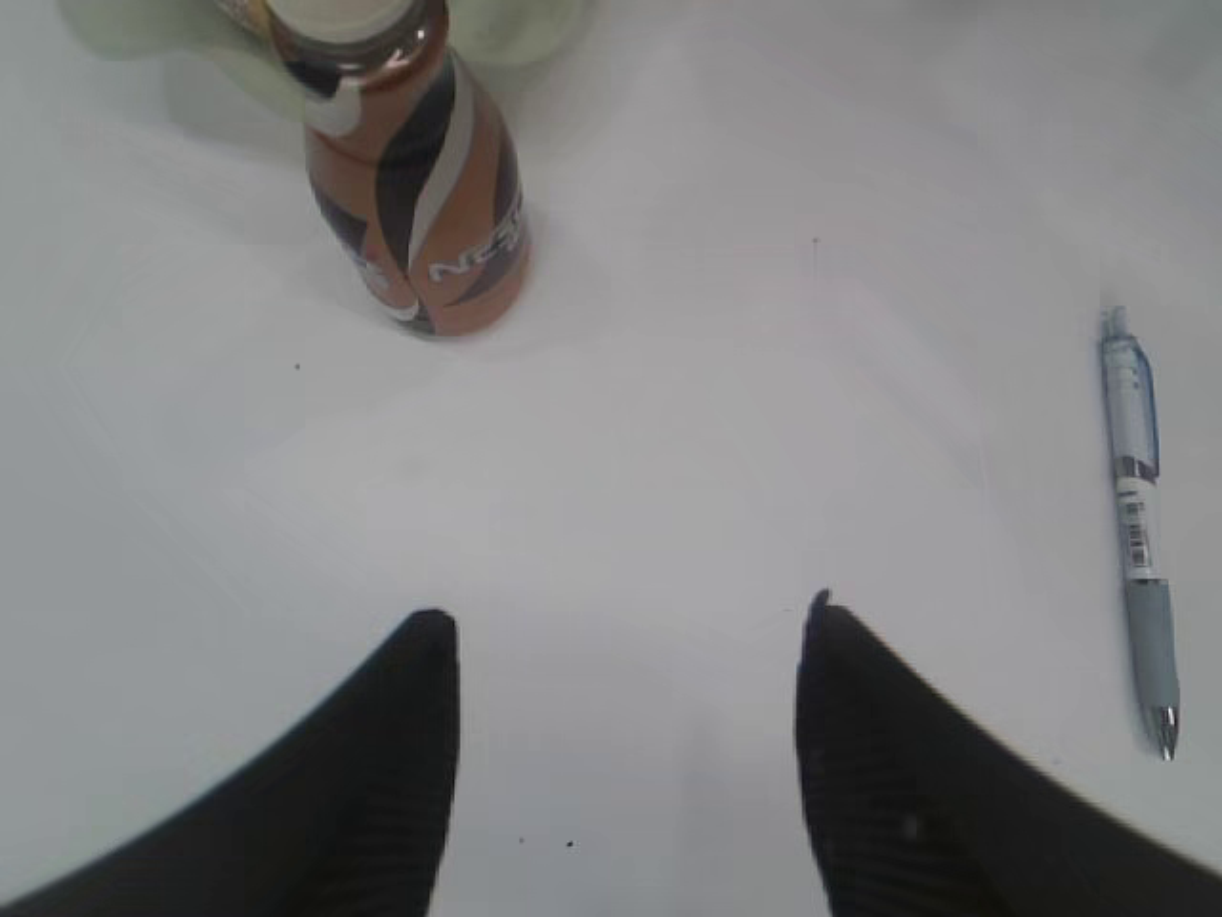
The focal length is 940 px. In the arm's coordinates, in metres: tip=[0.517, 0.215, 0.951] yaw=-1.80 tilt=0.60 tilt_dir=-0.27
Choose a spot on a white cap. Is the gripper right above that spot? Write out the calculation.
White cap: at (329, 29)
Going straight down, the gripper lands at: (603, 657)
Gap right in the image ≈ -0.057 m
Gap up in the image ≈ 0.120 m
Image right, in the arm's axes = (cos(yaw), sin(yaw)) = (cos(-1.80), sin(-1.80)) = (-0.227, -0.974)
Image up, in the arm's axes = (-sin(yaw), cos(yaw)) = (0.974, -0.227)
Move = gap right * image right + gap up * image up = -0.057 * (-0.227, -0.974) + 0.120 * (0.974, -0.227) = (0.130, 0.028) m
Goal = tip + move = (0.517, 0.215) + (0.130, 0.028) = (0.647, 0.243) m
Distance to move = sqrt(0.130^2 + 0.028^2) = 0.133 m
Lined up (within 0.02 m)? 0.133 >= 0.02, so no
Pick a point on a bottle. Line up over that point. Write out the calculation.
Bottle: at (409, 148)
Going straight down, the gripper lands at: (603, 657)
Gap right in the image ≈ -0.048 m
Gap up in the image ≈ 0.117 m
Image right, in the arm's axes = (cos(yaw), sin(yaw)) = (cos(-1.80), sin(-1.80)) = (-0.227, -0.974)
Image up, in the arm's axes = (-sin(yaw), cos(yaw)) = (0.974, -0.227)
Move = gap right * image right + gap up * image up = -0.048 * (-0.227, -0.974) + 0.117 * (0.974, -0.227) = (0.125, 0.020) m
Goal = tip + move = (0.517, 0.215) + (0.125, 0.020) = (0.642, 0.235) m
Distance to move = sqrt(0.125^2 + 0.020^2) = 0.127 m
Lined up to begin with (within 0.02 m)? 0.127 >= 0.02, so no
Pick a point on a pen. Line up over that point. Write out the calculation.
Pen: at (1127, 367)
Going straight down, the gripper lands at: (603, 657)
Gap right in the image ≈ 0.179 m
Gap up in the image ≈ 0.098 m
Image right, in the arm's axes = (cos(yaw), sin(yaw)) = (cos(-1.80), sin(-1.80)) = (-0.227, -0.974)
Image up, in the arm's axes = (-sin(yaw), cos(yaw)) = (0.974, -0.227)
Move = gap right * image right + gap up * image up = 0.179 * (-0.227, -0.974) + 0.098 * (0.974, -0.227) = (0.055, -0.197) m
Goal = tip + move = (0.517, 0.215) + (0.055, -0.197) = (0.572, 0.018) m
Distance to move = sqrt(0.055^2 + (-0.197)^2) = 0.205 m
Lined up to begin with (within 0.02 m)? 0.205 >= 0.02, so no
